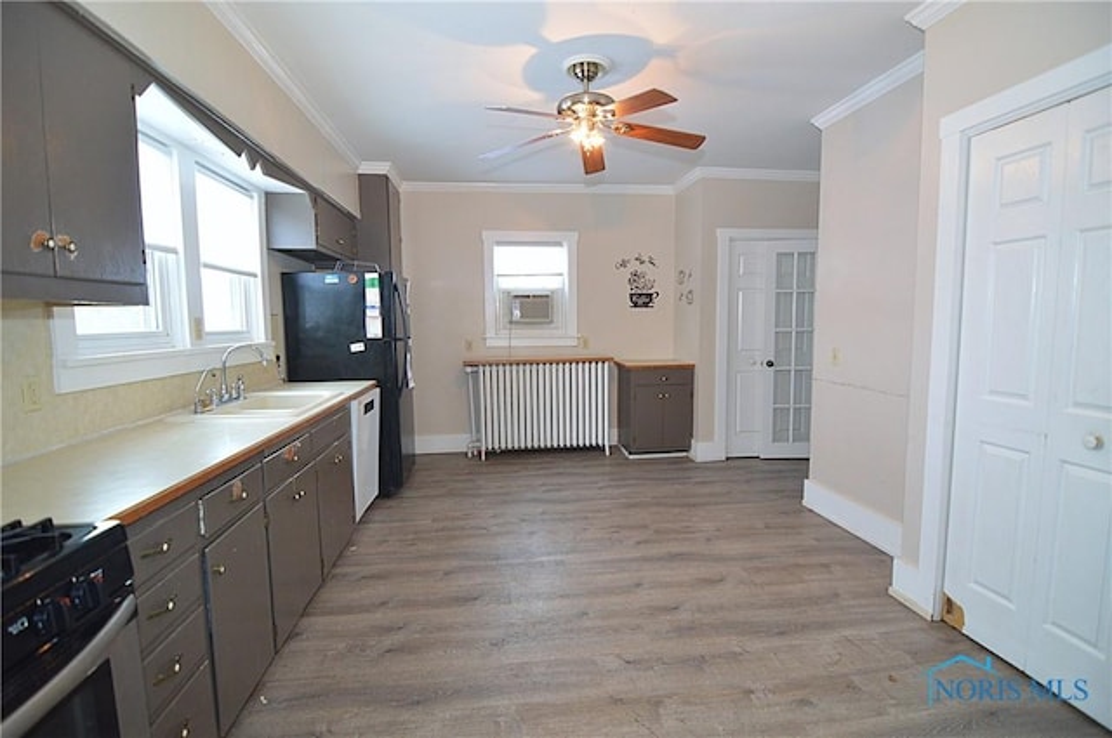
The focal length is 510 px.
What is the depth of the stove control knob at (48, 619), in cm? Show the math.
Edges: (51, 598), (51, 635)
True size: about 6.6 cm
Size in pixels = 635 - 598 = 37 px
Depth = focal length * true size / size in pixels = 510 * 6.6 / 37 = 91.0 cm
